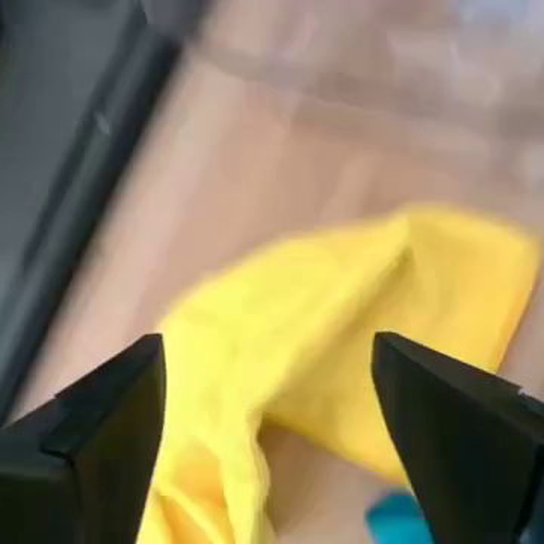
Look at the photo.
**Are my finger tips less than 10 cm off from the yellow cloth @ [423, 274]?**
no

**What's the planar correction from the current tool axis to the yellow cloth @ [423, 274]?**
right 8.6 cm; down 2.3 cm

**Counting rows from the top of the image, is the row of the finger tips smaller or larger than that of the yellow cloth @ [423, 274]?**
larger

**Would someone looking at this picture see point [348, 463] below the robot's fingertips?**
yes

